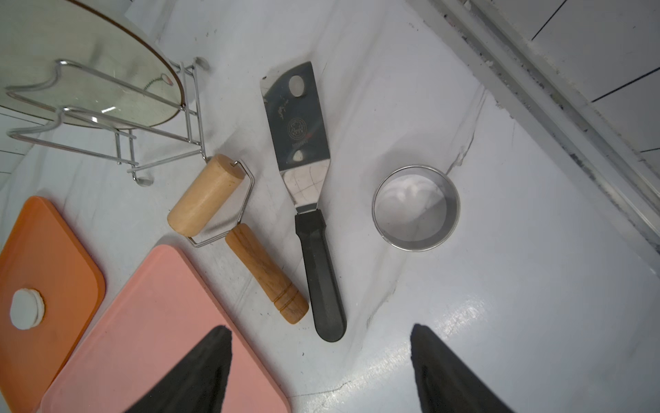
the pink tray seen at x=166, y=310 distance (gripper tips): 12.2 inches
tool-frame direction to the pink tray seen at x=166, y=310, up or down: down
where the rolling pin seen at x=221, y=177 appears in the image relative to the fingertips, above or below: above
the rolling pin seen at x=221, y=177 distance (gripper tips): 8.1 inches
